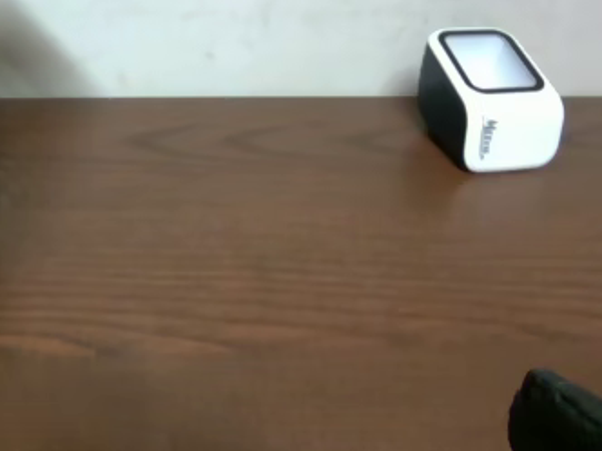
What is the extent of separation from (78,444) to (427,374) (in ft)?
0.590

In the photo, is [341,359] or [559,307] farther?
[559,307]

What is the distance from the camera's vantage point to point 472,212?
461 millimetres

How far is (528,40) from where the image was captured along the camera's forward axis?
630 mm

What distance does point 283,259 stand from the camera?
39.4 cm

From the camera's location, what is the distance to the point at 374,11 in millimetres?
586

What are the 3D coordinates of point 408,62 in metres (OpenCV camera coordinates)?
(0.111, -0.171, 0.624)

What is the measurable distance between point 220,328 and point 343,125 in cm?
29.4

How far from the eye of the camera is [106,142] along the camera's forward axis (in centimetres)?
50.6

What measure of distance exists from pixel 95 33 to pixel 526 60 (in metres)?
0.397

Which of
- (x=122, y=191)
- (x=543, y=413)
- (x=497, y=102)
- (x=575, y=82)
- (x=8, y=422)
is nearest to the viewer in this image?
(x=543, y=413)

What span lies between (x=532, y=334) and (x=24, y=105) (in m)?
0.485

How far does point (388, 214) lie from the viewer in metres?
0.451

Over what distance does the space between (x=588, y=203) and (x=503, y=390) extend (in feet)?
0.751

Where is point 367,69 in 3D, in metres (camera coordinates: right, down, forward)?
(0.068, -0.164, 0.620)

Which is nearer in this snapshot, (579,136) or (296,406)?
(296,406)

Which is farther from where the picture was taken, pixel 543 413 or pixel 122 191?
pixel 122 191

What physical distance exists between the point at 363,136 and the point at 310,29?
0.126 meters

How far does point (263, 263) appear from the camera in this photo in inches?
15.28

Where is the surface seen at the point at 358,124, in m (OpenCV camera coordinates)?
(0.054, -0.099, 0.578)

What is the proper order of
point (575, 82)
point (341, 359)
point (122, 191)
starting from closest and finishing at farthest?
point (341, 359)
point (122, 191)
point (575, 82)

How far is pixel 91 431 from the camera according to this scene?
0.274m

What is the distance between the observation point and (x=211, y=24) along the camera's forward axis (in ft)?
1.854
